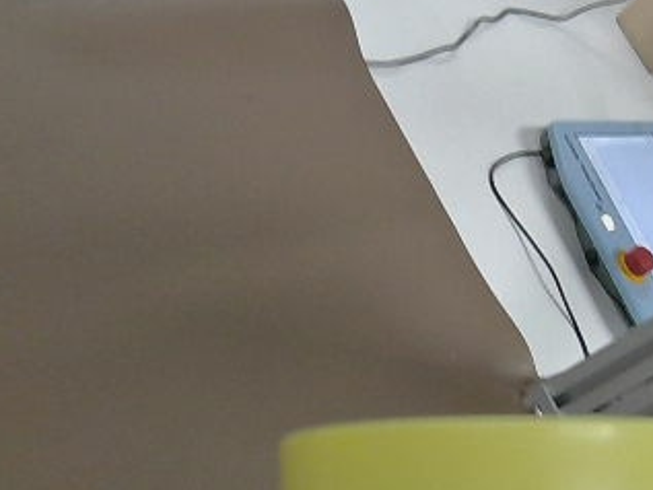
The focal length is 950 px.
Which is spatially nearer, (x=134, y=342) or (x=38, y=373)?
(x=38, y=373)

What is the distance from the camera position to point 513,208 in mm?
881

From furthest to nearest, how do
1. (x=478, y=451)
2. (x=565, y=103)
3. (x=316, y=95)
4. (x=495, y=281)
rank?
(x=565, y=103) → (x=495, y=281) → (x=316, y=95) → (x=478, y=451)

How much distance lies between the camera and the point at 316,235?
0.585 m

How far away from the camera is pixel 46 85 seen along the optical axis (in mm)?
543

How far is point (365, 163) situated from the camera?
64.3 cm

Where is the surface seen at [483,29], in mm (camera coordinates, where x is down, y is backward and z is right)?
(-231, -1020, 168)

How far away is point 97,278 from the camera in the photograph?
49.4cm

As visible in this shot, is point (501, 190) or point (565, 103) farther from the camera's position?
point (565, 103)

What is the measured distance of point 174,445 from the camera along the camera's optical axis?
18.28 inches

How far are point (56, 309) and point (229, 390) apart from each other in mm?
92

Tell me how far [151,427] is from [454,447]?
38.1cm

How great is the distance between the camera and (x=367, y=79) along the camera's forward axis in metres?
0.693

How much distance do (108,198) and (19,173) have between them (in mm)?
44

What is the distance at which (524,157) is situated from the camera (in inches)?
36.75

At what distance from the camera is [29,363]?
1.483 feet

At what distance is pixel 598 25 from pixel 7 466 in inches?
37.67

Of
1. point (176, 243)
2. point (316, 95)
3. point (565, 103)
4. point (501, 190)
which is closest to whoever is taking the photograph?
point (176, 243)

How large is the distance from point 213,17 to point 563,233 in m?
0.419

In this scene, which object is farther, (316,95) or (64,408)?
(316,95)

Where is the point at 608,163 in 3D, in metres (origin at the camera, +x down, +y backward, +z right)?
(-0.084, -0.952, 0.287)

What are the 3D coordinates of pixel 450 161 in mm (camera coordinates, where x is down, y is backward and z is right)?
(-77, -870, 113)

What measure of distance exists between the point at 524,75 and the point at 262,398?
24.63 inches
